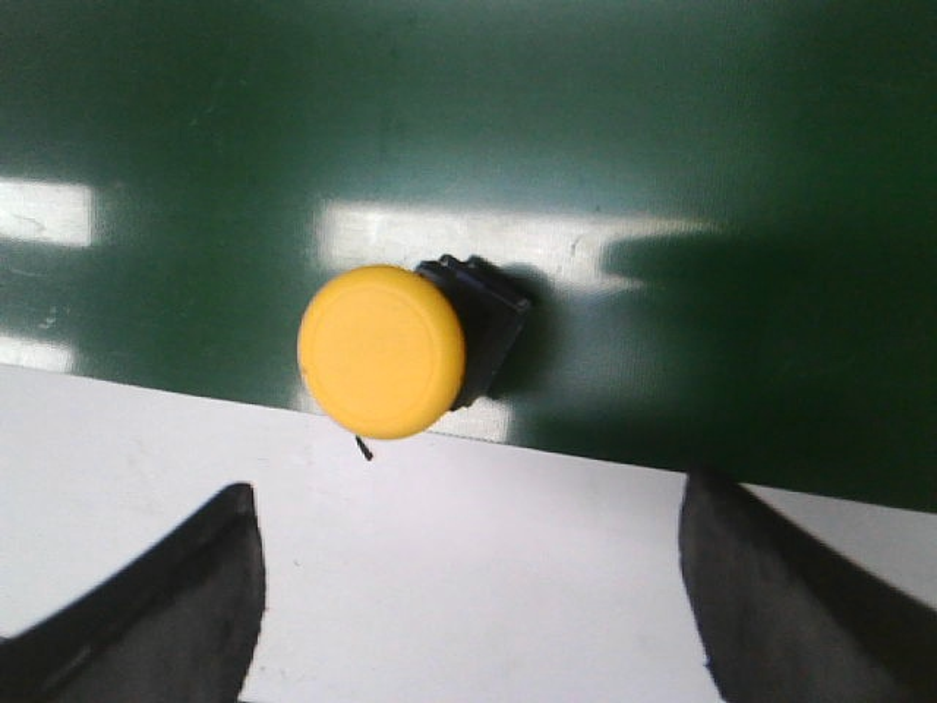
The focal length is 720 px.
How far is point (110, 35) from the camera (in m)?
0.255
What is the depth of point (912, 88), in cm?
18.3
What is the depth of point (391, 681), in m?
0.324
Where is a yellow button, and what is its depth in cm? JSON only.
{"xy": [382, 343], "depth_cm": 14.7}
